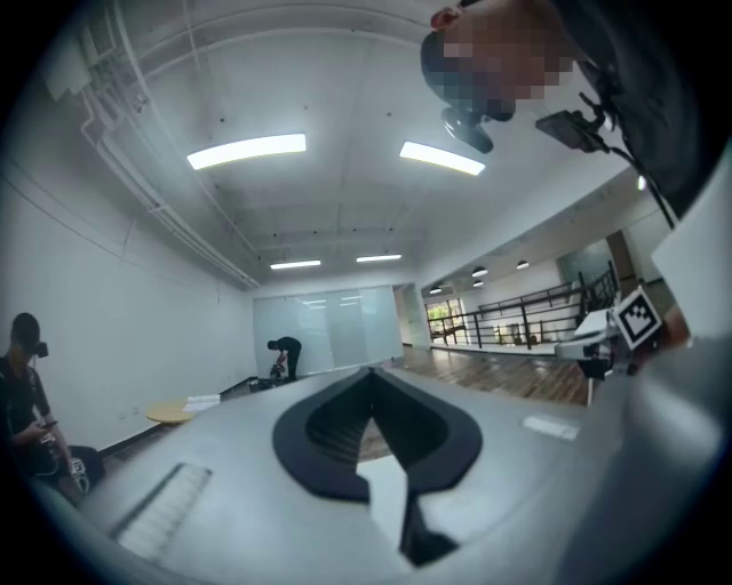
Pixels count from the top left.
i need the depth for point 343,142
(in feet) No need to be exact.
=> Around 6ft
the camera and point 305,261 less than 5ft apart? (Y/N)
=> N
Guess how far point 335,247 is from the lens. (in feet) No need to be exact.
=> Around 15ft
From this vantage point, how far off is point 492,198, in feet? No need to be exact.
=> Around 8ft
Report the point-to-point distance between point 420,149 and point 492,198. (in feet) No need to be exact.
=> Around 7ft
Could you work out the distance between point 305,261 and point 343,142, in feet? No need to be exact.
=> Around 8ft
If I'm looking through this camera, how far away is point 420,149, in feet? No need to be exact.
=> Around 5ft
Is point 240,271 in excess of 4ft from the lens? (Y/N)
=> Y
